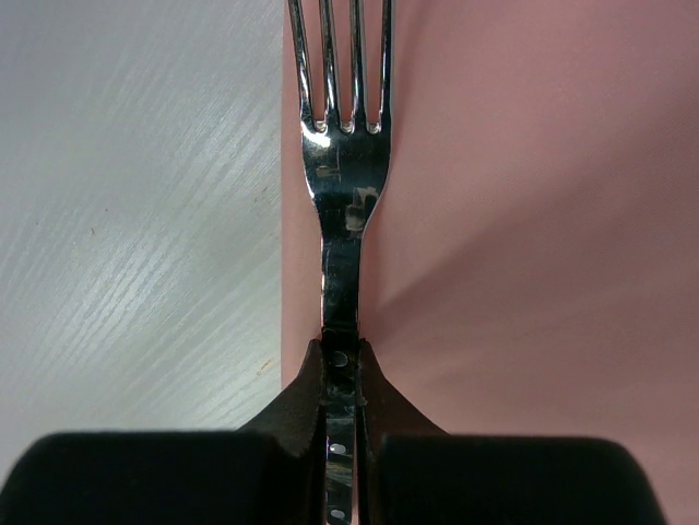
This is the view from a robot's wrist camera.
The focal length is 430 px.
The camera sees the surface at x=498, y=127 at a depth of 11.0 centimeters.
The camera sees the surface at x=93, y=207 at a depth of 15.7 centimeters.
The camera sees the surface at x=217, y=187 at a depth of 14.0 centimeters.
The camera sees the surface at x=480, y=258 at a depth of 12.8 centimeters.
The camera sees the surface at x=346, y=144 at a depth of 11.5 centimeters.
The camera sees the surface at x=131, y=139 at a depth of 13.9 centimeters.
